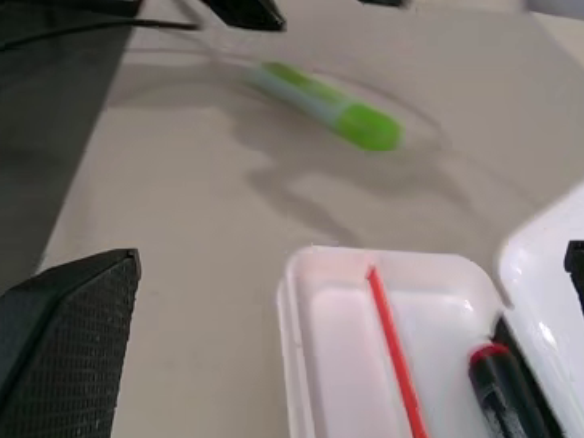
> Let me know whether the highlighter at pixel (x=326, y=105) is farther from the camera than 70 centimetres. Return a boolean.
False
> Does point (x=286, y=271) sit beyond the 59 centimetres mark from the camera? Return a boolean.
False
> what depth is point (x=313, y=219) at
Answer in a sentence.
Point (x=313, y=219) sits about 33.6 centimetres away.
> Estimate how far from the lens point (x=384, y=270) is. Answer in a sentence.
It's 28.2 centimetres away.
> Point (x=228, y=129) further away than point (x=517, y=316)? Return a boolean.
True
